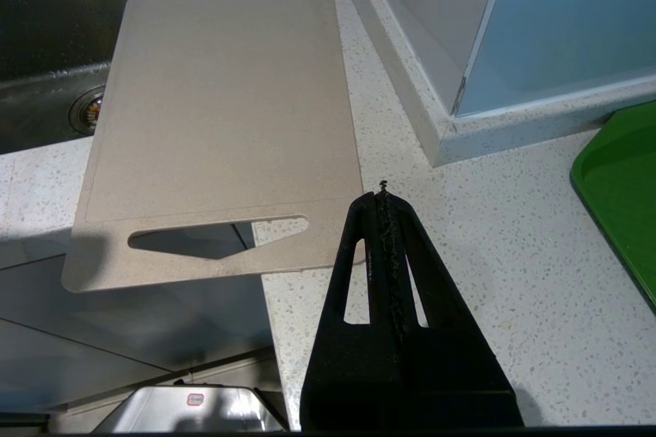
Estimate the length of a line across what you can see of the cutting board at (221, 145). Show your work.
True span: about 22.9 cm
Opposite edges: (93, 145), (355, 145)
Span in pixels = 355 - 93 = 262 px
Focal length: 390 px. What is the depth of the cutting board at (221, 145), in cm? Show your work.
Distance = focal length * true span / span in pixels = 390 * 22.9 / 262 = 34.1 cm
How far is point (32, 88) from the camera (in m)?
0.692
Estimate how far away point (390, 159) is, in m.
0.346
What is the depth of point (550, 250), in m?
0.308
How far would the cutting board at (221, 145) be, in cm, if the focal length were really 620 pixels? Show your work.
Distance = focal length * true span / span in pixels = 620 * 22.9 / 262 = 54.2 cm
